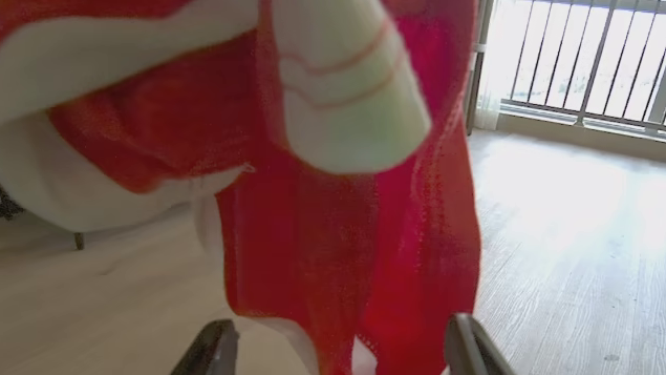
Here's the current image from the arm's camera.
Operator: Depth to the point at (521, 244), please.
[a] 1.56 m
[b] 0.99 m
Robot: a
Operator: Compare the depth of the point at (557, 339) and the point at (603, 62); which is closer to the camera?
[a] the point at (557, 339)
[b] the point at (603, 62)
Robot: a
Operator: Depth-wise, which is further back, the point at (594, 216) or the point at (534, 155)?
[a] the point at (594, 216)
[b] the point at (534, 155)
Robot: b
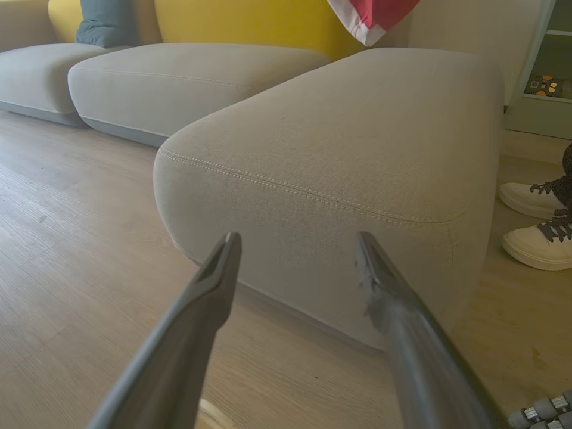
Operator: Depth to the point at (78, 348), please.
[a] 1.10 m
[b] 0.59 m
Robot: b
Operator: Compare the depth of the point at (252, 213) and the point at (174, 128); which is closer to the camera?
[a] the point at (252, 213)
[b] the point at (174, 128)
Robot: a
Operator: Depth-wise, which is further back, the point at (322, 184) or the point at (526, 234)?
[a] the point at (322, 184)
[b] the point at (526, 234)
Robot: b
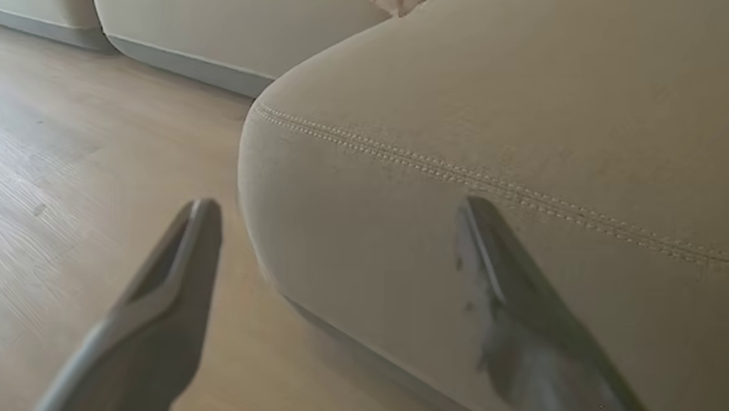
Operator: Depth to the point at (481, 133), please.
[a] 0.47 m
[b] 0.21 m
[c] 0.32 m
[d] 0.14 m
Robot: a
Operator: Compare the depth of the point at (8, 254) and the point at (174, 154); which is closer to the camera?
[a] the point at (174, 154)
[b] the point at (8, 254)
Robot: b
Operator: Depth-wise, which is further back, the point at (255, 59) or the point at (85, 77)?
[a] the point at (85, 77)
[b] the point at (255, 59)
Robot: a
